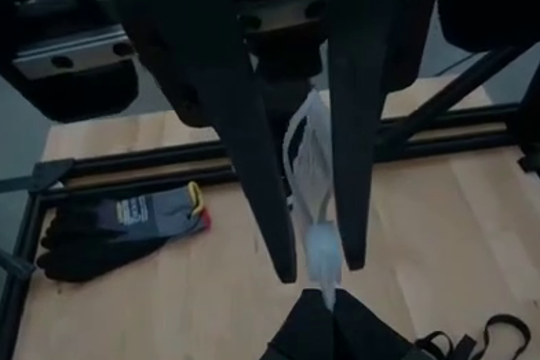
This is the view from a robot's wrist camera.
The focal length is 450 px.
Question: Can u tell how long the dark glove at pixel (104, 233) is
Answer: The longest visible dimension of the dark glove at pixel (104, 233) is 21.7 centimetres.

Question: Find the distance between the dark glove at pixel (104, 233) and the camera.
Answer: The dark glove at pixel (104, 233) has a depth from the camera of 59.3 centimetres.

